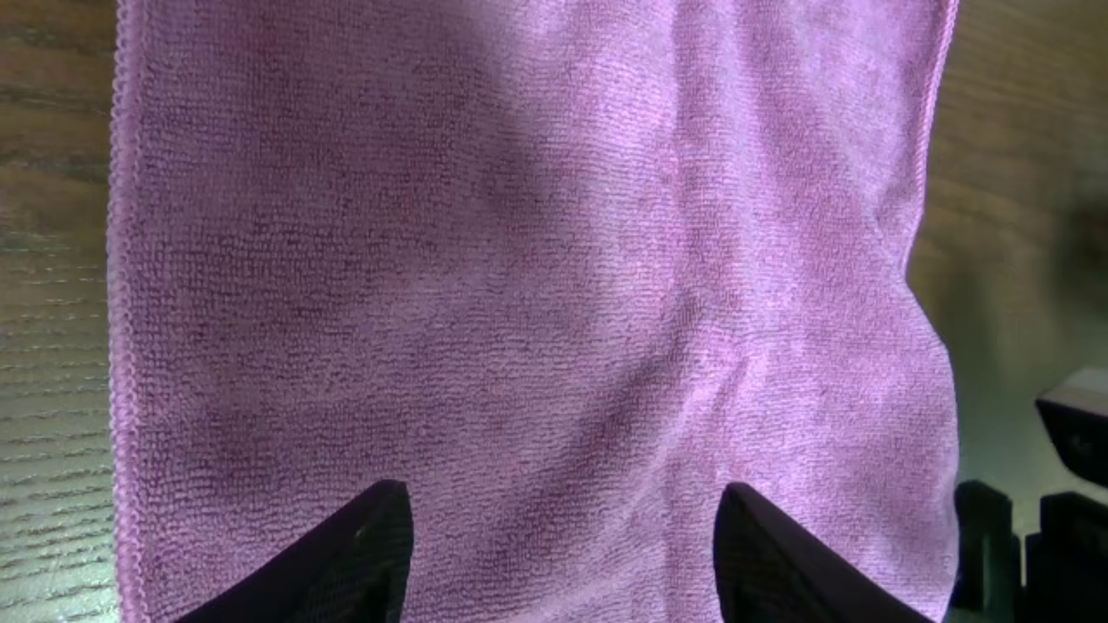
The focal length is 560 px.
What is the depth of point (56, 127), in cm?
11.8
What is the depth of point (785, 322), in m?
0.216
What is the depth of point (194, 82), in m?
0.129
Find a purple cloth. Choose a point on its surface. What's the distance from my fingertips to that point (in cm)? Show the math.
Where the fingertips would meet: pixel (553, 511), depth ≈ 9.5 cm
Purple cloth: pixel (513, 227), depth ≈ 16.5 cm
Forward = object depth - fingertip depth = 16.5 - 9.5 = 7.0 cm
Right of the fingertips ≈ -1.2 cm
Down from the fingertips ≈ -5.9 cm
Total distance = √(forward² + right² + down²) = √(7.0² + (-1.2)² + (-5.9)²) = 9.2 cm
